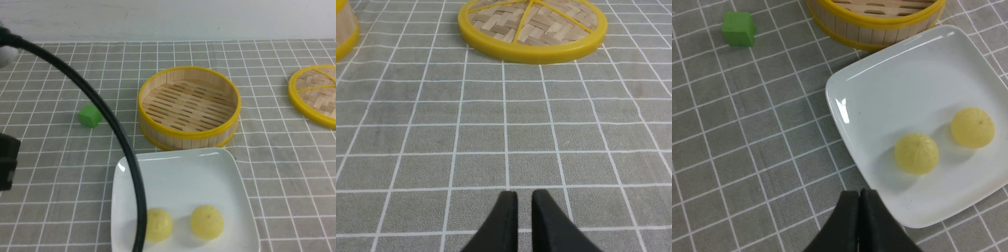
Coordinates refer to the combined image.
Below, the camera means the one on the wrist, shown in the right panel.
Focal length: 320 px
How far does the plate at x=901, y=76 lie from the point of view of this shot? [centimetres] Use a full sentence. The distance between the lens and the plate at x=901, y=76 is 46.5 centimetres.
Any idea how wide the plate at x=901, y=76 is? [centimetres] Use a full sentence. The physical width of the plate at x=901, y=76 comes out to 24.2 centimetres.
